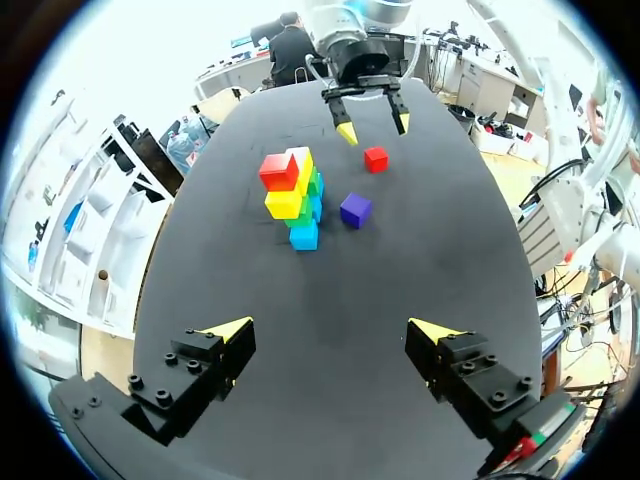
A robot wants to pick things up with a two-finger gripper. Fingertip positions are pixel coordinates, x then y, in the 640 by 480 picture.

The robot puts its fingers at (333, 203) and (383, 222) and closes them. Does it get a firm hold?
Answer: No

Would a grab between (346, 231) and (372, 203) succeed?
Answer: Yes

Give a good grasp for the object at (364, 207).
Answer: [[349, 236], [360, 195]]

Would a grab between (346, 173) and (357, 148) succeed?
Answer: No

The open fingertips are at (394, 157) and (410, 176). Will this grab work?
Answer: No

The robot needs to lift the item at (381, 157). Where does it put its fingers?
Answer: [[361, 167], [388, 160]]

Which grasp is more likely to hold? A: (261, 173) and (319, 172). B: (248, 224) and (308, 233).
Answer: A

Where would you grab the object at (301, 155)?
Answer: [[257, 176], [321, 175]]

